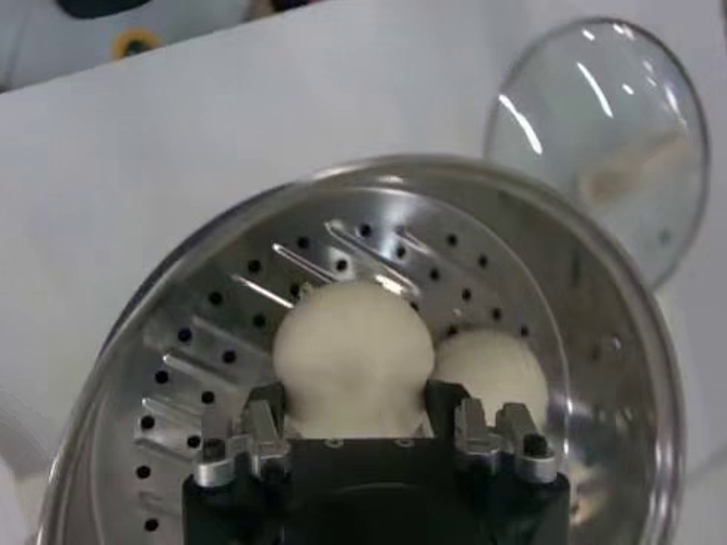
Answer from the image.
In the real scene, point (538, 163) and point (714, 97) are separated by 254 mm, point to point.
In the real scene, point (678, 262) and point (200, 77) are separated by 532 mm, point to point.
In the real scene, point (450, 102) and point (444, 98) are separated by 7 mm, point to point.
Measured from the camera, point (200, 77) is 373 mm away.
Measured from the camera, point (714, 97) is 571 mm away.
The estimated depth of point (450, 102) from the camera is 454 mm.
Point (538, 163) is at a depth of 490 mm.
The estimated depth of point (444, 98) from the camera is 452 mm.
